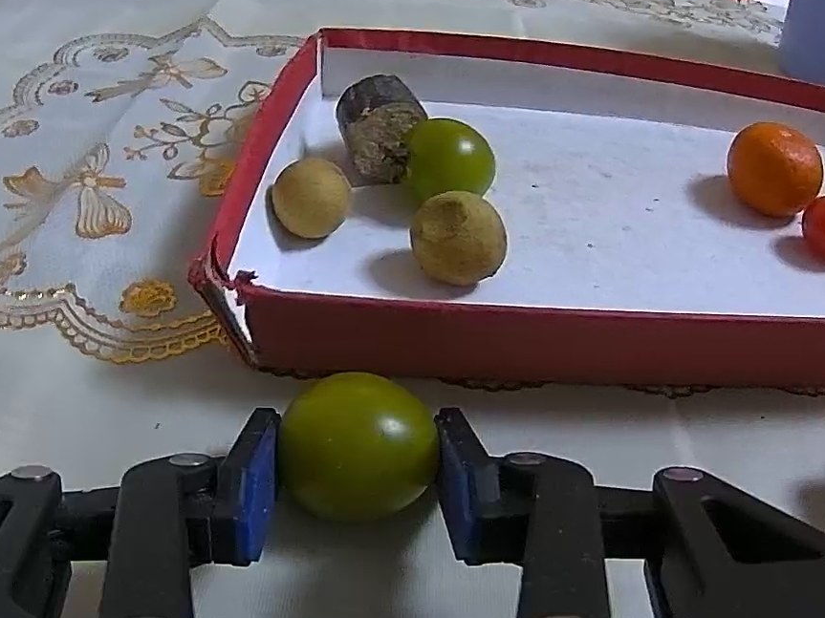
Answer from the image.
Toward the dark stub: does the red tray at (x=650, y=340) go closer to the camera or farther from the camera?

Farther.

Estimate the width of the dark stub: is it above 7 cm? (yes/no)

No.

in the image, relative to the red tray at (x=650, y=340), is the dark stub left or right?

Left.

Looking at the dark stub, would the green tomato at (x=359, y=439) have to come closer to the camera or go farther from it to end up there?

Farther.

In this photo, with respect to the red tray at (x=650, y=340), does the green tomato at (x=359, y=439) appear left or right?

Left.

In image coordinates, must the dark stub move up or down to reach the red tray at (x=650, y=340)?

Down.

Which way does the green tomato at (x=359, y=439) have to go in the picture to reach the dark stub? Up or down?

Up.

